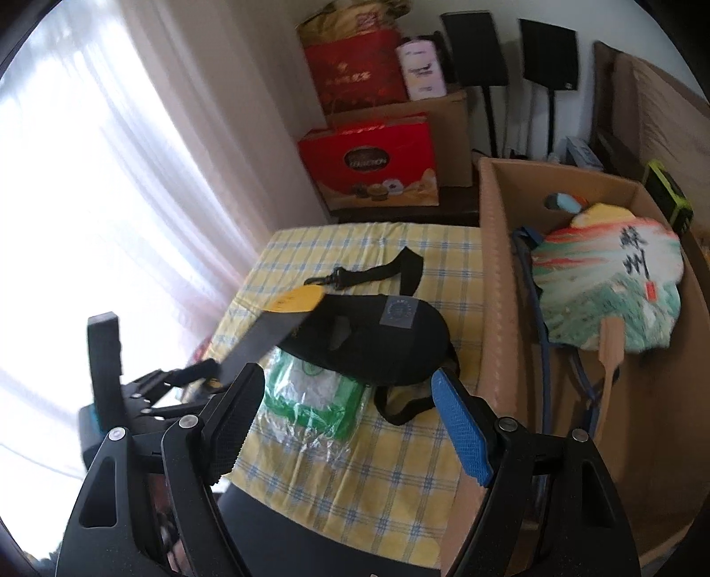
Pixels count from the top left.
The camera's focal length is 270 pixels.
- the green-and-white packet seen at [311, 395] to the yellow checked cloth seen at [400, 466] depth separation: 2 inches
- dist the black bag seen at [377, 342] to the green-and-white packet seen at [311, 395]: 3 inches
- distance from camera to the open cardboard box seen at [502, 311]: 6 inches
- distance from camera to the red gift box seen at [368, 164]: 24 inches
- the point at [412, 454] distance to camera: 8 inches
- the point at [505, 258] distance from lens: 7 inches
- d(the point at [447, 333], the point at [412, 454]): 5 inches
